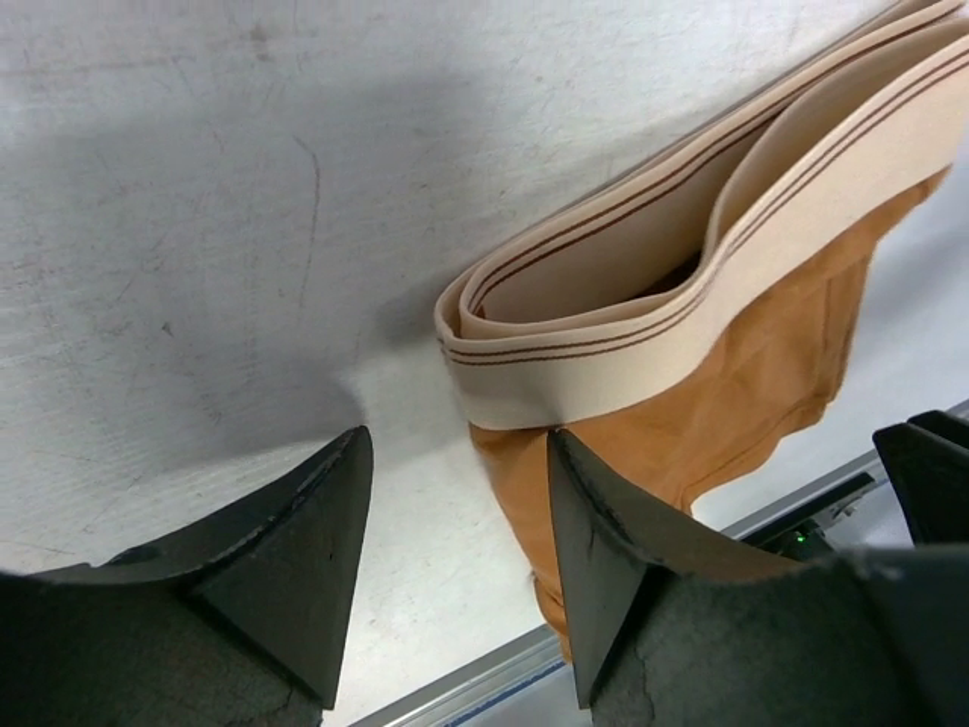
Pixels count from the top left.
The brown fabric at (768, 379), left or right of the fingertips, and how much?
Around 12.0 centimeters to the right.
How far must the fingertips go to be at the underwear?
approx 5.8 centimeters
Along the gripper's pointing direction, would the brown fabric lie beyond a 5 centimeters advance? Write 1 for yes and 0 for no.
1
